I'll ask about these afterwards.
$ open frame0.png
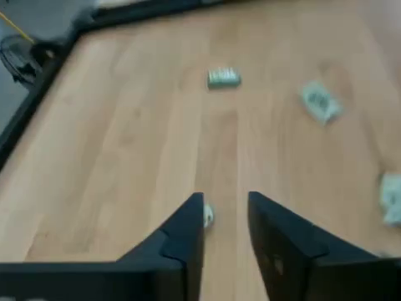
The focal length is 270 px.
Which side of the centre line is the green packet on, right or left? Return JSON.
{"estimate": "right"}
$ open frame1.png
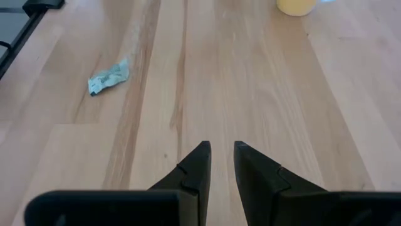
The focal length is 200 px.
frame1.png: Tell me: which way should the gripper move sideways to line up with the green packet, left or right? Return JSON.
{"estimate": "left"}
